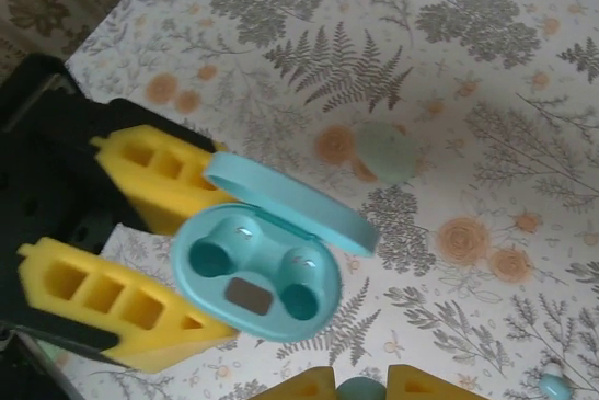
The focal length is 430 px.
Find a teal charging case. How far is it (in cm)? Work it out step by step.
Location: (254, 264)
Edges: (191, 217), (340, 291)
Apparent size = √((340 − 191)² + (291 − 217)²) = 166 px
Actual size ≈ 5.7 cm
Distance from the camera = focal length × actual size / apparent size = 430 × 5.7 / 166 = 14.8 cm
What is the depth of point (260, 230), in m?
0.148
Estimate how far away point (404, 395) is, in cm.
7.7
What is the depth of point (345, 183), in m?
0.389
